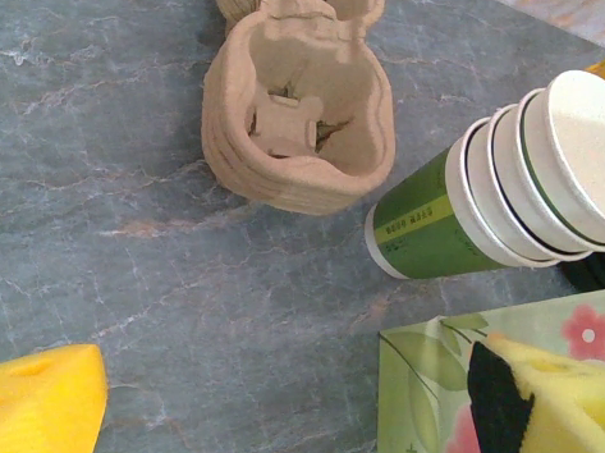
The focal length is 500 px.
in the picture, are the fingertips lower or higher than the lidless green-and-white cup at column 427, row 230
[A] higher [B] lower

B

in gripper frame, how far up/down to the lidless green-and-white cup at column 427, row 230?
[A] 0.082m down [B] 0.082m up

A

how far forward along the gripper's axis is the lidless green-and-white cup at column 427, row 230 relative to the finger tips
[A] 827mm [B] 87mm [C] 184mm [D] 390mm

C

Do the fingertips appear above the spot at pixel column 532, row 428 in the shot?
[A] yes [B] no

A

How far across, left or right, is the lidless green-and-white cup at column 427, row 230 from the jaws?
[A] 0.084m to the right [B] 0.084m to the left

A

